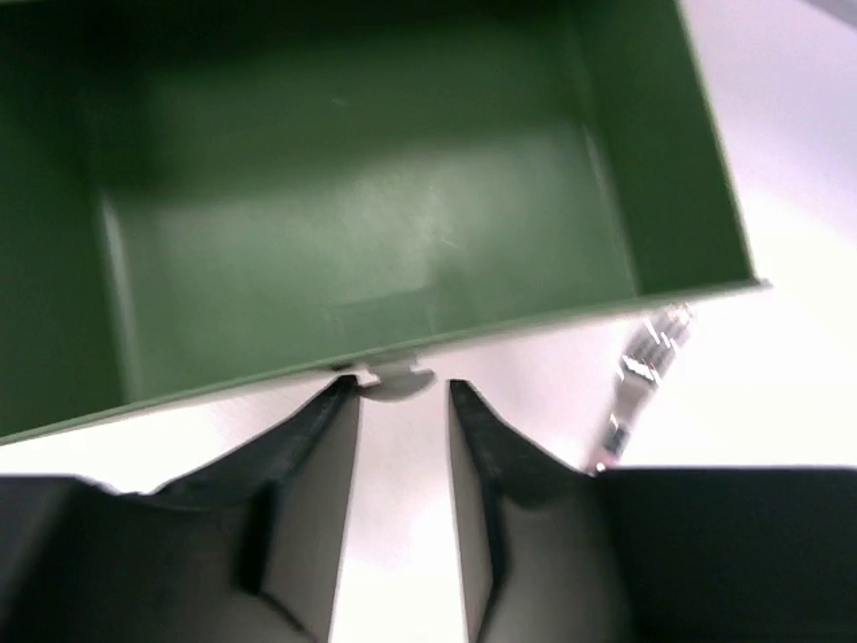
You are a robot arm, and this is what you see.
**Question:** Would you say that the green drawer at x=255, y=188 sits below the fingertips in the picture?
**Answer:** no

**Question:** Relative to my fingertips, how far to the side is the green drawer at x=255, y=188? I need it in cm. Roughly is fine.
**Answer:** 5 left

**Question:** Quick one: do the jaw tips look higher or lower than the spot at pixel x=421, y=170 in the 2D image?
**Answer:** lower

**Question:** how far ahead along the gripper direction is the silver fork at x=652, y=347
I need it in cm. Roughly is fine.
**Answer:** 12

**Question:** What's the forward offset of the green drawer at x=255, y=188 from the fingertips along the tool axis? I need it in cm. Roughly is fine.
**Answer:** 6

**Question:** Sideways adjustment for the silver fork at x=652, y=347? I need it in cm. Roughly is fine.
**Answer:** 15 right

